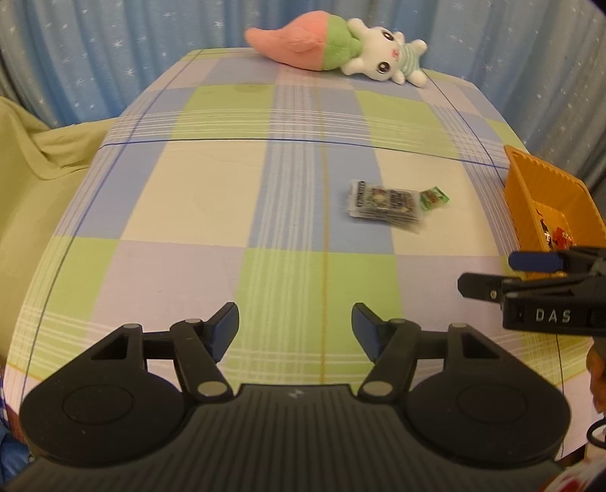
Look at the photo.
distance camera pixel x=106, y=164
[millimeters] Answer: 342 mm.
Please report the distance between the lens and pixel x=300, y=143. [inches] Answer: 14.5 in.
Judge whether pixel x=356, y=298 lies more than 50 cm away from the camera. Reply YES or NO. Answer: NO.
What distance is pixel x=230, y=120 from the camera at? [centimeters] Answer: 39.6 cm.
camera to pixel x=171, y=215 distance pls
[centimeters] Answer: 29.3 cm.
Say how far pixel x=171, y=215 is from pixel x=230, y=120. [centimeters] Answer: 19.1 cm.
